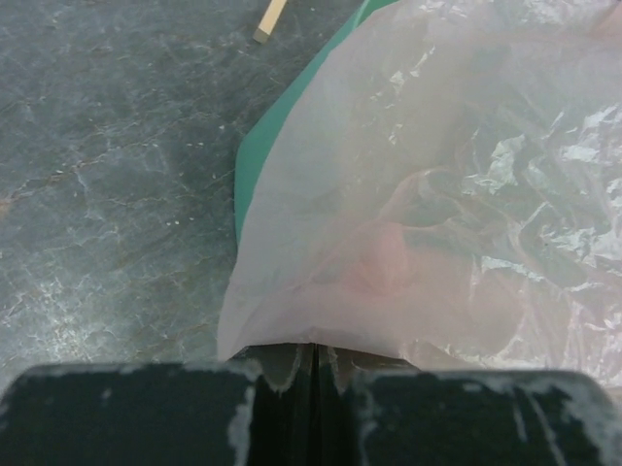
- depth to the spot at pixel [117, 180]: 37.1 cm.
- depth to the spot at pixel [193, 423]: 3.1 cm.
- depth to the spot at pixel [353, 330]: 9.7 cm.
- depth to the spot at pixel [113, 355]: 37.0 cm.
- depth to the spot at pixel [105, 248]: 36.7 cm.
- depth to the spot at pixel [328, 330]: 9.7 cm.
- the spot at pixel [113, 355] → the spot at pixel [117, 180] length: 15.4 cm.
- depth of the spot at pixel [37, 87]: 34.8 cm.
